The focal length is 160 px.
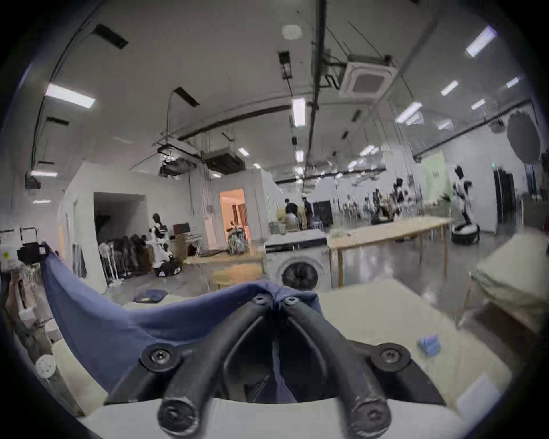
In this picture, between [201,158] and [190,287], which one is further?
[201,158]

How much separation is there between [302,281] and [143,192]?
5.316 m

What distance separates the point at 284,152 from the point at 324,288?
328.02 inches

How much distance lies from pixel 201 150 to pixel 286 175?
4.647m

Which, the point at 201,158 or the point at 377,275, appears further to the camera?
the point at 201,158

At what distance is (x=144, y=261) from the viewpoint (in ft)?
12.302

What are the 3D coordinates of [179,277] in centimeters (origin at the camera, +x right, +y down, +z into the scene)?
(-216.2, 133.4, 316.3)

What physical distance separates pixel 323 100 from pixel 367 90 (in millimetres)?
3641

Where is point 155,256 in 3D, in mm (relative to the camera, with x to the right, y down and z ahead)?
(-3786, 1161, 4173)

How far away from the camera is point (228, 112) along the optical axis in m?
4.990

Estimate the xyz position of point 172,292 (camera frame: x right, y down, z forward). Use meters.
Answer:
(-1.825, 1.310, 2.350)

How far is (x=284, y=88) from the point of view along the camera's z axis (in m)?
4.330

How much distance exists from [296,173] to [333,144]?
2642 millimetres

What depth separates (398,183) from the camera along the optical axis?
326.2cm

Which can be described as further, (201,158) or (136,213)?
(201,158)

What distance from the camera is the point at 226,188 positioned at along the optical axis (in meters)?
6.696

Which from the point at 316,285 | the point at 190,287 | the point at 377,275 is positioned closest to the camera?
the point at 316,285

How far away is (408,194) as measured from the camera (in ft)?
10.075

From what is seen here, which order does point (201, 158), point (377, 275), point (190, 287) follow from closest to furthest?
point (377, 275)
point (190, 287)
point (201, 158)

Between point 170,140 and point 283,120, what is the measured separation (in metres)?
5.007

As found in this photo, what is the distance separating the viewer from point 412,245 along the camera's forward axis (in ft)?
9.123

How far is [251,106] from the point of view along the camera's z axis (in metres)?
4.875

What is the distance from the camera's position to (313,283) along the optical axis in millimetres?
1486
